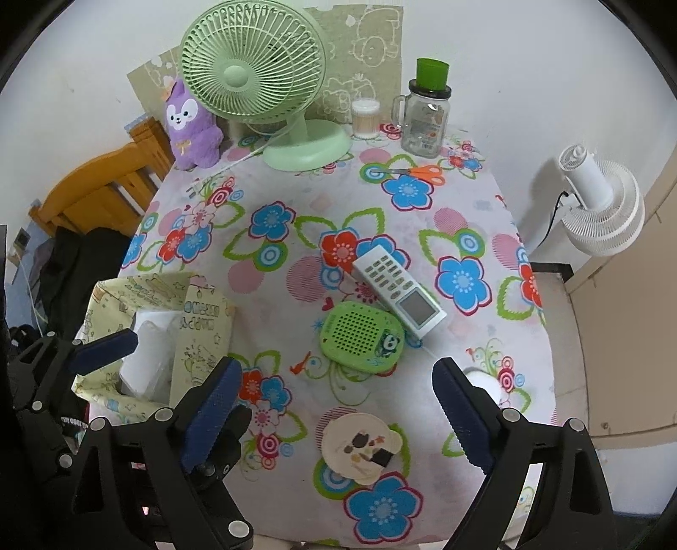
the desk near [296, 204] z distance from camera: 39.0 centimeters
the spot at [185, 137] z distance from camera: 40.0 centimeters
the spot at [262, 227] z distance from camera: 37.6 centimeters
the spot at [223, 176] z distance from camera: 45.0 centimeters
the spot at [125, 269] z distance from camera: 37.9 centimeters
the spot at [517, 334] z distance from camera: 26.9 centimeters
